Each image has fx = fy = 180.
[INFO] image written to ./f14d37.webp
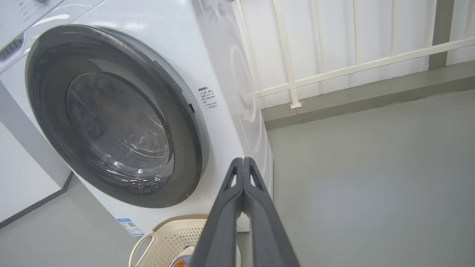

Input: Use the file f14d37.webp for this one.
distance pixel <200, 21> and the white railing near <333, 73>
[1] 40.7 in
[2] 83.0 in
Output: 1
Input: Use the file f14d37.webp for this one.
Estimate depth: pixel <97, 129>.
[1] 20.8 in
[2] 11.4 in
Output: 1
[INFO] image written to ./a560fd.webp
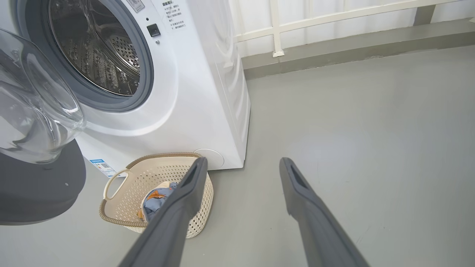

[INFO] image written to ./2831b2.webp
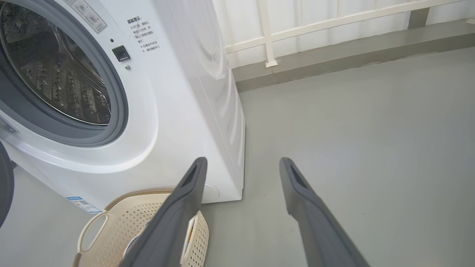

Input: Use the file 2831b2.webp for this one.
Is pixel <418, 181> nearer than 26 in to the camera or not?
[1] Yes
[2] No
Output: 1
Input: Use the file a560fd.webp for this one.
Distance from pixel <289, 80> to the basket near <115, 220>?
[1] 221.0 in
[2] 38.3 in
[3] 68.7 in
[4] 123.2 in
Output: 2
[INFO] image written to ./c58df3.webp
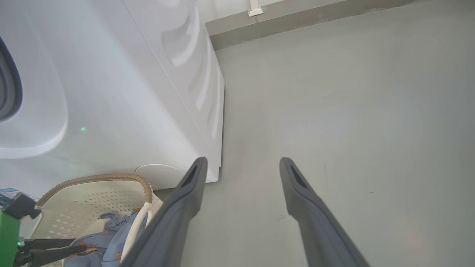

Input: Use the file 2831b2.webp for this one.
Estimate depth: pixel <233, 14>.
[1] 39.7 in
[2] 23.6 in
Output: 1
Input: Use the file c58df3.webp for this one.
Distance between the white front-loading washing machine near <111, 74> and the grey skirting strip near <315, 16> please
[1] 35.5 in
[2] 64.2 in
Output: 1
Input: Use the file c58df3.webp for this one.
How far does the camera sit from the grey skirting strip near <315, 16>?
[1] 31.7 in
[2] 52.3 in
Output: 1
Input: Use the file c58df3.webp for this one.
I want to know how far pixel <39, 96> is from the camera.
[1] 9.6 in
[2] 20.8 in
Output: 1
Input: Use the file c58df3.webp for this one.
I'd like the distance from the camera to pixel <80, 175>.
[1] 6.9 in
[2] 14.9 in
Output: 2
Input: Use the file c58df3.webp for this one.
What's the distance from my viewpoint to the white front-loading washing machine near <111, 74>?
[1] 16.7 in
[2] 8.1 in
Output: 2
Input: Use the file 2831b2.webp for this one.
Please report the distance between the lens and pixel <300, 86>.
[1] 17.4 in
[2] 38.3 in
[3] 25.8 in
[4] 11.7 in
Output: 2
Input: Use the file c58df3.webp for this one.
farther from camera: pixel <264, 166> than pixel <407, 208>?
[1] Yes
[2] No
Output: 1
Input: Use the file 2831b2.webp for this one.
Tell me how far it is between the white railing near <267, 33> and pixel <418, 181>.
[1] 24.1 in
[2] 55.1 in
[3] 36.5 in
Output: 3
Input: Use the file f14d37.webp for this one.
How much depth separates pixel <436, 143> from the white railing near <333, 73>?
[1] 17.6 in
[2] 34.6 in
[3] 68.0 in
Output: 1
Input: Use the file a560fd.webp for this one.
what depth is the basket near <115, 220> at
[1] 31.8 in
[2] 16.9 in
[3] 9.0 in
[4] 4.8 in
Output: 2
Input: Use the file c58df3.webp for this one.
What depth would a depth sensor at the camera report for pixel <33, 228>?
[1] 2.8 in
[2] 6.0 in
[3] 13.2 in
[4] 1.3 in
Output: 3
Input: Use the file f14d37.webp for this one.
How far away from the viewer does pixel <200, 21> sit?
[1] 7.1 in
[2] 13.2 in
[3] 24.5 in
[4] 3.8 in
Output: 2
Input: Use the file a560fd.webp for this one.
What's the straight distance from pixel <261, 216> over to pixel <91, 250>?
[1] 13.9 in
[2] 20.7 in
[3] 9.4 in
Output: 2
